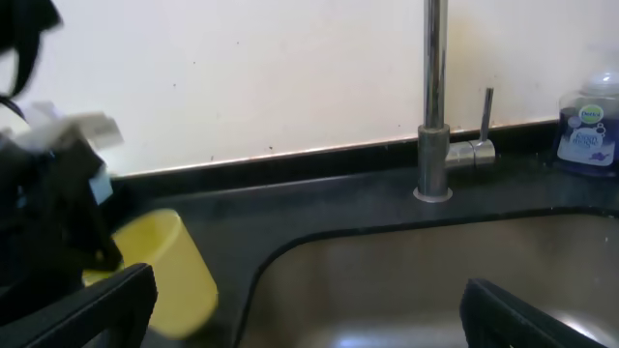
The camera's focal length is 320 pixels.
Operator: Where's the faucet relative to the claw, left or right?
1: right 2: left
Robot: 1
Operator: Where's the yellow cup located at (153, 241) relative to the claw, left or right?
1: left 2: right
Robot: 1
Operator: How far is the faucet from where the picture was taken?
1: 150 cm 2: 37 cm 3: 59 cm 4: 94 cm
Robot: 2
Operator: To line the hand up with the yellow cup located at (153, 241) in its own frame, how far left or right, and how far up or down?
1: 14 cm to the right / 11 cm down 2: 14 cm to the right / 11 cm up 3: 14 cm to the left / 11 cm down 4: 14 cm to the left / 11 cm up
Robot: 3
